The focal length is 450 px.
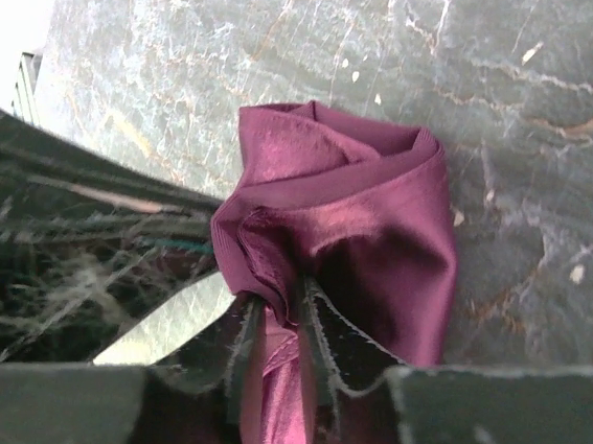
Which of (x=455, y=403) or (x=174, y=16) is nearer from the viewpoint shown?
(x=455, y=403)

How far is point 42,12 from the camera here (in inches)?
19.18

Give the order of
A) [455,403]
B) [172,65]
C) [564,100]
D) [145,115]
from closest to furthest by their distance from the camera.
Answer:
[455,403] → [564,100] → [172,65] → [145,115]

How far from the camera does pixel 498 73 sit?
117 millimetres

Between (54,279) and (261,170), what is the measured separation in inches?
2.35

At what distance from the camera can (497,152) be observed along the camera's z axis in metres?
0.116

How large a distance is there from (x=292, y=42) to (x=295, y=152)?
72mm

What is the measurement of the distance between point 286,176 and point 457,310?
0.059 metres

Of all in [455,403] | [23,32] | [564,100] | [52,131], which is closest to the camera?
[455,403]

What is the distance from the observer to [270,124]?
0.127 meters

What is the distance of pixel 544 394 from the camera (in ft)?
0.107

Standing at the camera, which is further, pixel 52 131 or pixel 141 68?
pixel 52 131

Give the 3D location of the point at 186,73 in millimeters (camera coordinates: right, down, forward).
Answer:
(-58, -78, 240)

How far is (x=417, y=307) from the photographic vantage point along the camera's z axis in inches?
4.65

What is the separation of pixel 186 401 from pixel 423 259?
3.43 inches

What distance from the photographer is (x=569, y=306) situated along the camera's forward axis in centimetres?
10.2

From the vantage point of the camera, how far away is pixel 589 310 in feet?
0.327

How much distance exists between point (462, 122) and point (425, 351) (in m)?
0.062

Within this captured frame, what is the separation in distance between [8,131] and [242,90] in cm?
12.0

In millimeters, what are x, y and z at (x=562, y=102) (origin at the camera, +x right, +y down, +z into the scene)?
(61, -27, 106)

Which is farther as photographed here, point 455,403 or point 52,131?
point 52,131

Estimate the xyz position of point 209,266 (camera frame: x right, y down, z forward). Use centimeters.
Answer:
(-2.6, 1.4, 13.6)

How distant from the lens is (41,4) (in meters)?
0.493
